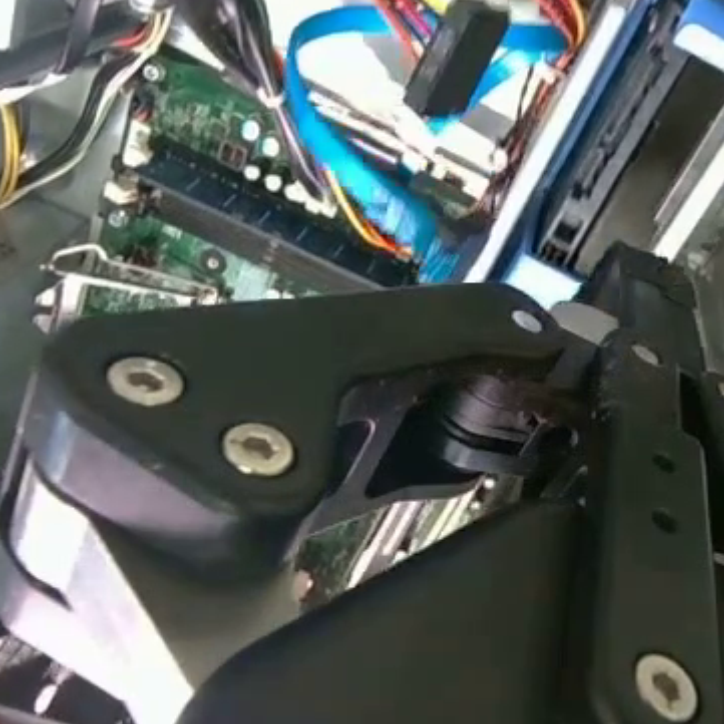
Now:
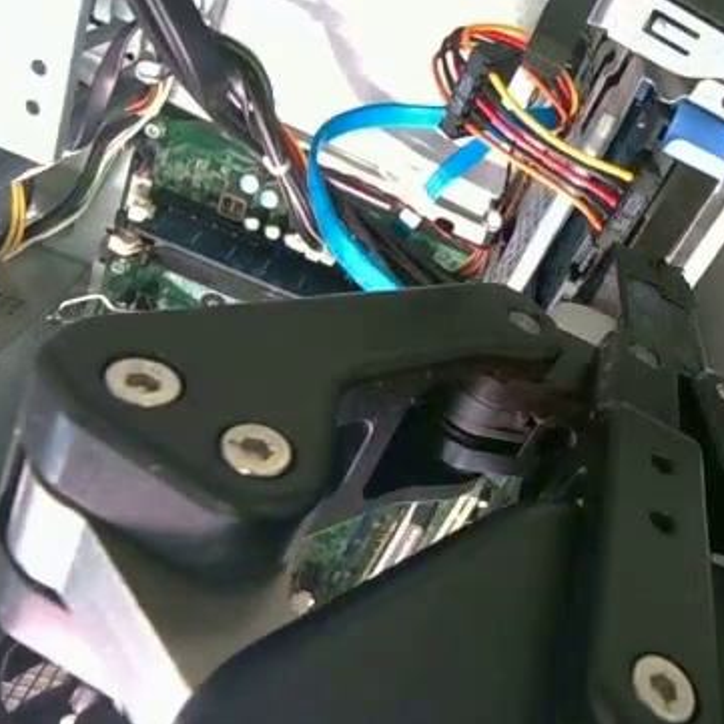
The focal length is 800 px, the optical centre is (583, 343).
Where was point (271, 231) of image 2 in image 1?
[272, 181]
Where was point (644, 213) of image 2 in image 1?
[653, 120]
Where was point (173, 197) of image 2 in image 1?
[172, 144]
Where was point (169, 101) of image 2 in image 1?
[169, 41]
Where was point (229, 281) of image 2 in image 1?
[229, 233]
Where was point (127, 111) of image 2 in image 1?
[122, 45]
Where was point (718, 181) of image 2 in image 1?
out of view
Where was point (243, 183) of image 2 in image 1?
[244, 130]
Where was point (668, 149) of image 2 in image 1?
[680, 40]
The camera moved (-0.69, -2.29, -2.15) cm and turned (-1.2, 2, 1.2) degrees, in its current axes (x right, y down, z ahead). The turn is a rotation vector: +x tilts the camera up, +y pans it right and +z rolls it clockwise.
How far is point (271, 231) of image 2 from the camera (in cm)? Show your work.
Match in image 1: (272, 181)
Lens distortion: small
Corrected for the turn = (272, 181) rotated by (1.2, -2, -1.2) degrees = (234, 168)
Disparity in y = 168 - 231 = -63 px
Pixels from centre = 168 - 343 = -175 px
Depth = (focal length · move down - pixels from centre · move ahead) / disparity = (800 · (-2.29) - (-175) · (-2.15)) / (-63) = (-1832 - 376.25) / (-63) = -2208.25 / (-63) = 35.1 cm
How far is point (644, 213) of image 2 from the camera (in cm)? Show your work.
Match in image 1: (653, 120)
Lens distortion: small
Corrected for the turn = (653, 120) rotated by (1.2, -2, -1.2) degrees = (620, 101)
Disparity in y = 101 - 213 = -112 px
Pixels from centre = 101 - 343 = -242 px
Depth = (focal length · move down - pixels from centre · move ahead) / disparity = (800 · (-2.29) - (-242) · (-2.15)) / (-112) = (-1832 - 520.3) / (-112) = -2352.3 / (-112) = 21.0 cm
